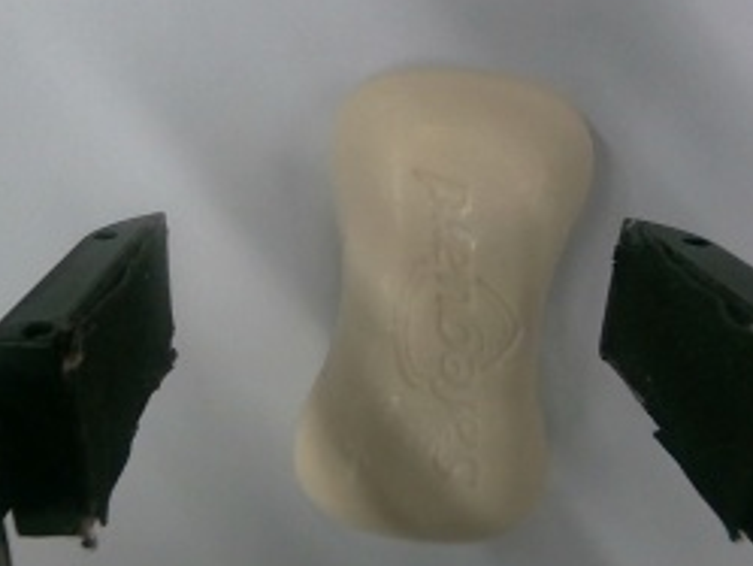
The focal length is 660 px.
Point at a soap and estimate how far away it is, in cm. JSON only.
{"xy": [464, 155], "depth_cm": 11.8}
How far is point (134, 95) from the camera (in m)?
0.15
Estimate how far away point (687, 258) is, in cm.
8.6
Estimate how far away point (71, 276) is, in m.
0.08
